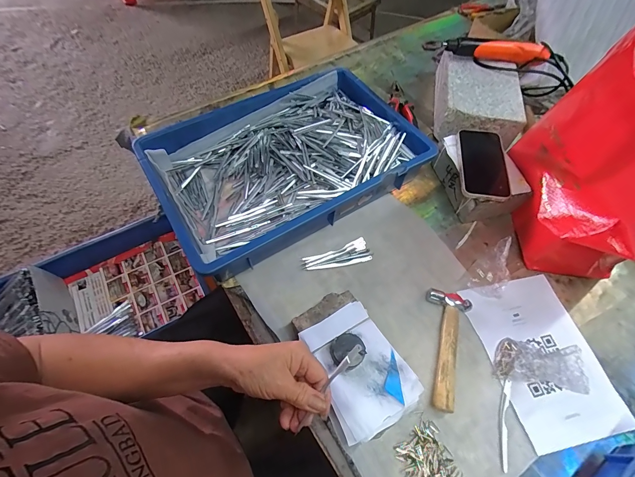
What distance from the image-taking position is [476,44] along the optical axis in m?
0.603

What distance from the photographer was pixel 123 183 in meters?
1.115

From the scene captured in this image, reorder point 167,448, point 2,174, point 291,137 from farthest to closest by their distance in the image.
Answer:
point 2,174, point 291,137, point 167,448

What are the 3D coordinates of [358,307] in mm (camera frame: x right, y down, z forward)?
(54, 91, 415)

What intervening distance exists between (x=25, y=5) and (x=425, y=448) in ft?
6.336

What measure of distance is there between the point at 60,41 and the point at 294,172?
144.6 centimetres

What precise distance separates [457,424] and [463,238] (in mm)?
275

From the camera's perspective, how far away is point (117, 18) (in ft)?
4.429

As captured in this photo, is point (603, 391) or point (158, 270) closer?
point (603, 391)

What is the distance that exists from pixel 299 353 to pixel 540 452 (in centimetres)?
31.3

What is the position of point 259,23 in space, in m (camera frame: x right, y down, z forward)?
(-0.267, -0.988, 1.444)

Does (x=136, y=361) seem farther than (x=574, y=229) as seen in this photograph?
No

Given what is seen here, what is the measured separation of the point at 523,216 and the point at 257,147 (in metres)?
0.460

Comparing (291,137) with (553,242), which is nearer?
(553,242)

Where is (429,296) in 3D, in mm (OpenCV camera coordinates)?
(164, 85, 460)

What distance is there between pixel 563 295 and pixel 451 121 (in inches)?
13.35

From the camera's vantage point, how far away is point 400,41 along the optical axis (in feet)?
2.552

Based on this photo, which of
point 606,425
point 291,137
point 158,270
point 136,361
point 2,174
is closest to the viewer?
point 136,361

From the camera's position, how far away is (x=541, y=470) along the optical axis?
14.31 inches

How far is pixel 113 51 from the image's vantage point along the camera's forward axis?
145.7 centimetres

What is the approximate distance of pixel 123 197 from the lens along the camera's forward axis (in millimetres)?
1094

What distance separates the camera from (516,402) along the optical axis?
1.296 feet

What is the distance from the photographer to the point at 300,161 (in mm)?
561
